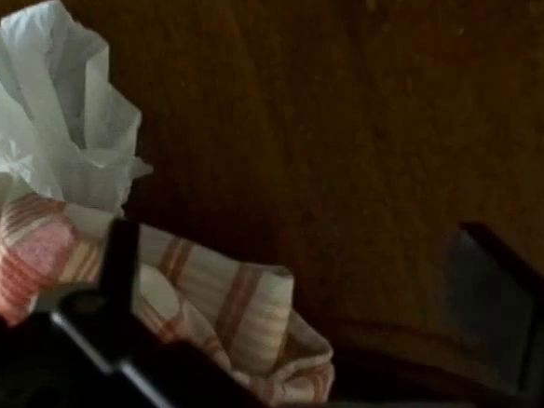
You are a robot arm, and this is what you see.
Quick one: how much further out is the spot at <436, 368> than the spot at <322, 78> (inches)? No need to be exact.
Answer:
~2 inches
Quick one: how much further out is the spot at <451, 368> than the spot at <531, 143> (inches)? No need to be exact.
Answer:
~2 inches
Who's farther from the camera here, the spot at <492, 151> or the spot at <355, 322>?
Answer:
The spot at <355, 322>
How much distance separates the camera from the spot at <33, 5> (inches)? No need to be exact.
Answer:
~11 inches
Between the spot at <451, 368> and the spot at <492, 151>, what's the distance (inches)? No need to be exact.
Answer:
~4 inches
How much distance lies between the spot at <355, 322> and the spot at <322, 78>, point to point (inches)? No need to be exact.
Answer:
~4 inches
